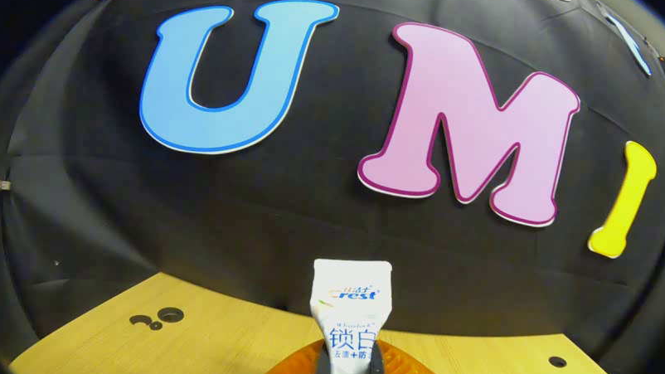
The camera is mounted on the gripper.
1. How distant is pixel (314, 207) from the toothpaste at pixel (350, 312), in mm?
Roughly 273 mm in a straight line.
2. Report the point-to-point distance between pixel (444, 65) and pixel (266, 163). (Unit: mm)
The distance is about 297 mm.
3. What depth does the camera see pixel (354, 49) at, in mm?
Pixel (354, 49) sits about 327 mm away.
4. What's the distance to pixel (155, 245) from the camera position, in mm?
The camera is 442 mm from pixel (155, 245).
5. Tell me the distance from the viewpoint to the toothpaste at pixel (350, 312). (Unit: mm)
Roughly 116 mm.
